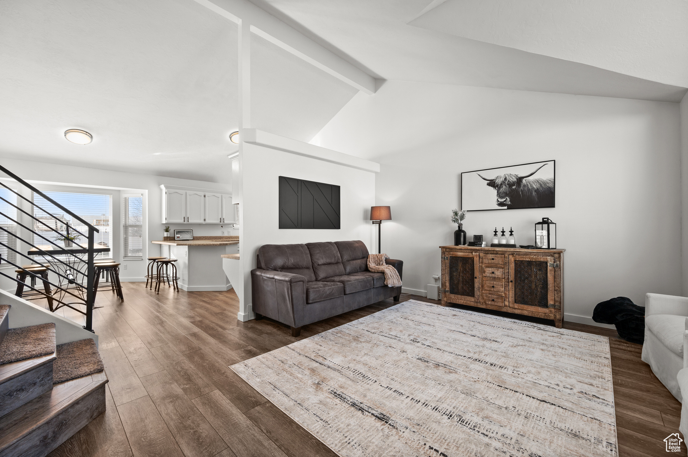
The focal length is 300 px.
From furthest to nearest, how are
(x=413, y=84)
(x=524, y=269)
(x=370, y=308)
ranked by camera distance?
(x=413, y=84)
(x=370, y=308)
(x=524, y=269)

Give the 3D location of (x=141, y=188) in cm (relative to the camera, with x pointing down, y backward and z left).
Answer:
(-94, -688, 470)

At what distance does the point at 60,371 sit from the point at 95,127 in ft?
15.4

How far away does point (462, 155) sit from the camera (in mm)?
4816

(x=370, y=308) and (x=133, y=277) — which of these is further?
(x=133, y=277)

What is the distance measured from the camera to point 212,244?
5.54 m

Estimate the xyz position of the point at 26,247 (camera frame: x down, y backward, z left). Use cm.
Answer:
(38, -580, 623)

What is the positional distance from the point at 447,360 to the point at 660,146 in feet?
11.2

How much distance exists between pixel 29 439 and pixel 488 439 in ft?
7.68

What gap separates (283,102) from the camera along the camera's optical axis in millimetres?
5793

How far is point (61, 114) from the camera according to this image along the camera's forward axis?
4.57 meters

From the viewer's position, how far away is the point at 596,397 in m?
2.04

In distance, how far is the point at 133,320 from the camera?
379 cm

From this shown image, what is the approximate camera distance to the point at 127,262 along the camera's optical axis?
22.7ft

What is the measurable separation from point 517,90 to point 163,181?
24.5ft

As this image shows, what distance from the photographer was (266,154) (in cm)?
409

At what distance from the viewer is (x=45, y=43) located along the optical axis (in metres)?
3.53

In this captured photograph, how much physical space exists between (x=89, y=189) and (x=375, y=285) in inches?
266

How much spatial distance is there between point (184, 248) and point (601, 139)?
6764mm

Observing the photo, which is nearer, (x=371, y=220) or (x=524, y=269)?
(x=524, y=269)

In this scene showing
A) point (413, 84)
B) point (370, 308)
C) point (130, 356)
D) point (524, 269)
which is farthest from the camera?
point (413, 84)

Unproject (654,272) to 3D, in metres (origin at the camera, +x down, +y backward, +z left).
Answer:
(0.49, -3.35, -3.52)
